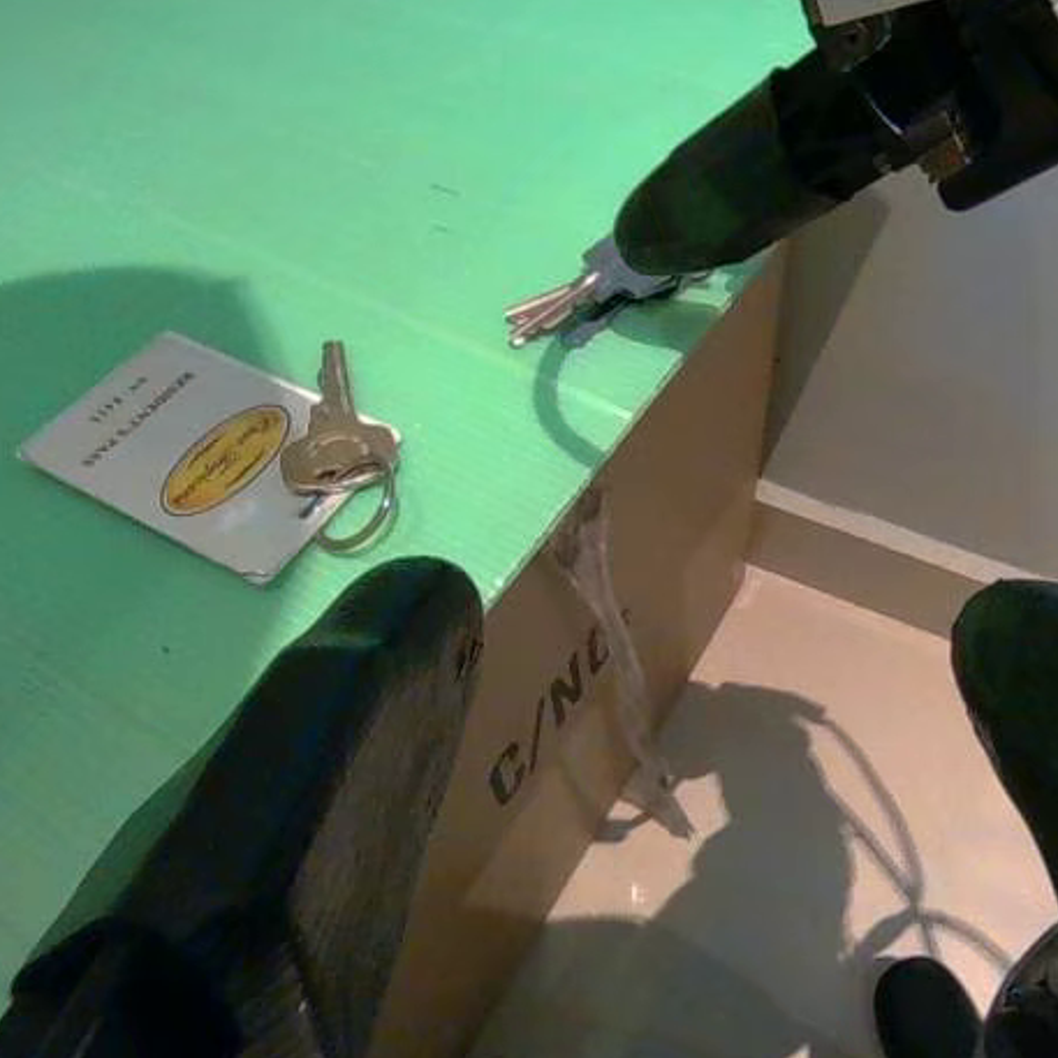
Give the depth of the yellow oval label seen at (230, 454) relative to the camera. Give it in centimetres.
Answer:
22.8 cm
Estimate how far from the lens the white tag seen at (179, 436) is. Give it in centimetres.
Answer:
23.1 cm
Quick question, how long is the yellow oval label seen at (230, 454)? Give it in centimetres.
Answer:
3.7 cm
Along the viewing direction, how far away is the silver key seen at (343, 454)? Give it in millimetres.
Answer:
228 mm
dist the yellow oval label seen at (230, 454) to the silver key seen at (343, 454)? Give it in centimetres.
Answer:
2.8 cm
